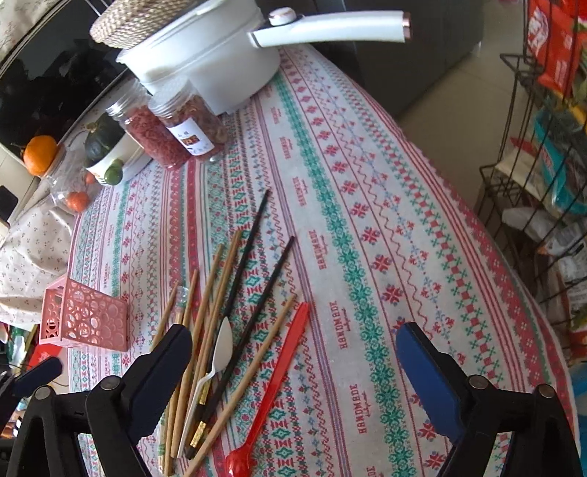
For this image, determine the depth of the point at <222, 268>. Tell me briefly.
Depth: 27.7 centimetres.
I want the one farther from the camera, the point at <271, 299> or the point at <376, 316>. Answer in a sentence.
I think the point at <271, 299>.
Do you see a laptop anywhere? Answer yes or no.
no
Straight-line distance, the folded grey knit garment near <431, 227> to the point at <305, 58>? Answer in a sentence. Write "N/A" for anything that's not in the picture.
N/A
